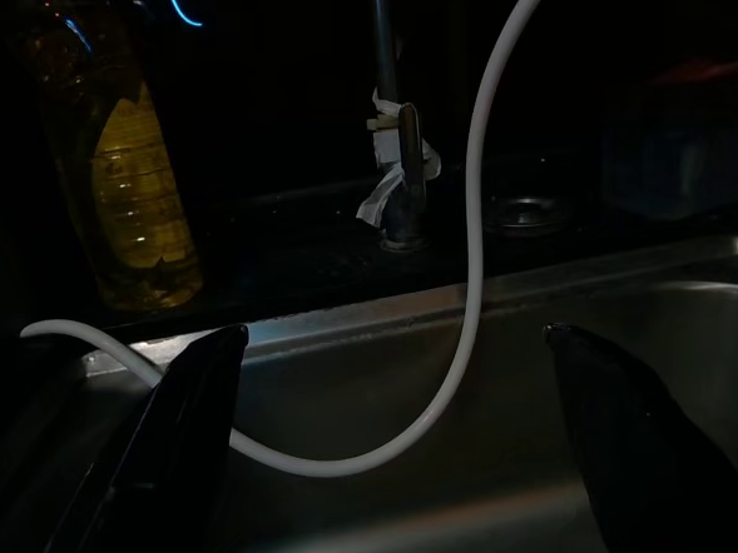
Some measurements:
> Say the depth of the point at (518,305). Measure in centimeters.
39.0 cm
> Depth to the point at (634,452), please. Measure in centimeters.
7.7 cm
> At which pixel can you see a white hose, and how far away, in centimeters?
(475,260), 37.3 cm
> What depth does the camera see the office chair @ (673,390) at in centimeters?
can't see any office chair
